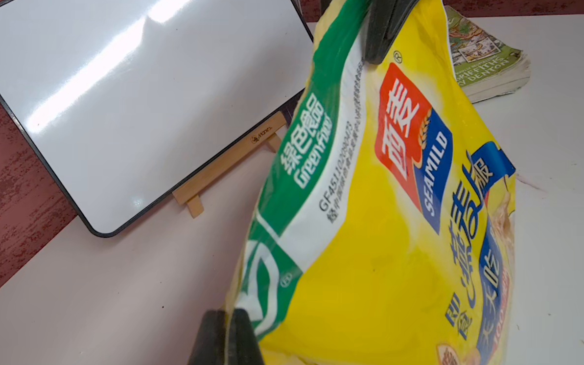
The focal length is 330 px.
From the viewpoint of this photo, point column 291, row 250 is 113 mm away.
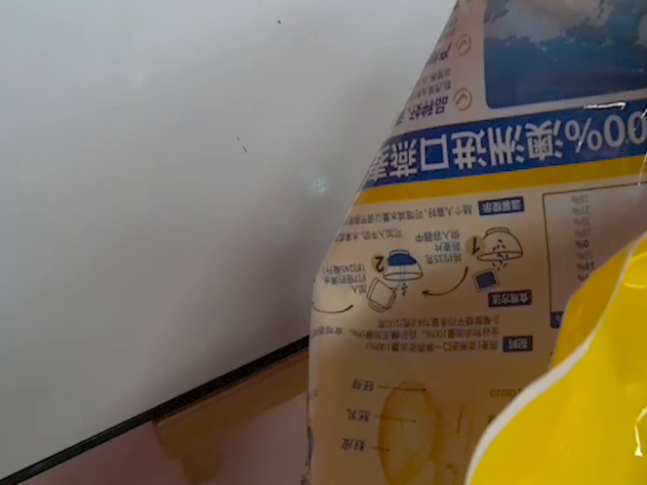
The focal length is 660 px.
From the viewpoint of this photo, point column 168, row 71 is 360 mm away.
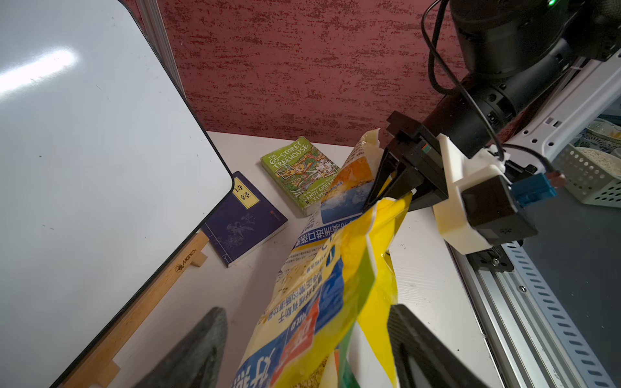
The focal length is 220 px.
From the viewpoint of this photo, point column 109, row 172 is 262 mm away.
